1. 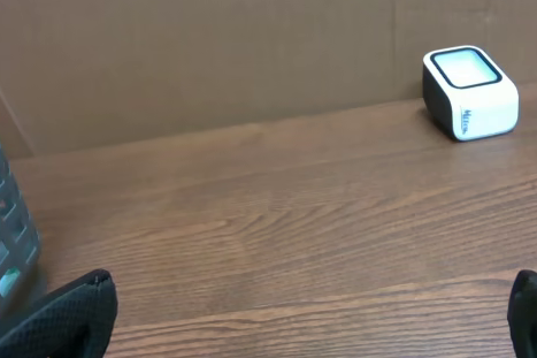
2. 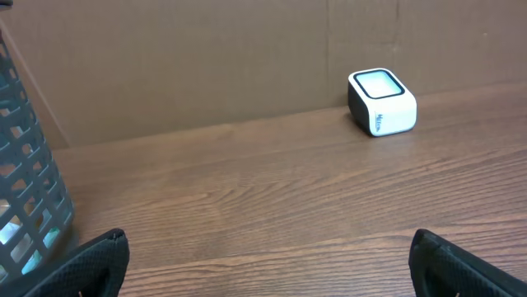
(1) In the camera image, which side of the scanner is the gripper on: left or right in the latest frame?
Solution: left
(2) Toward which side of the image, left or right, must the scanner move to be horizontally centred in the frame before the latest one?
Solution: left
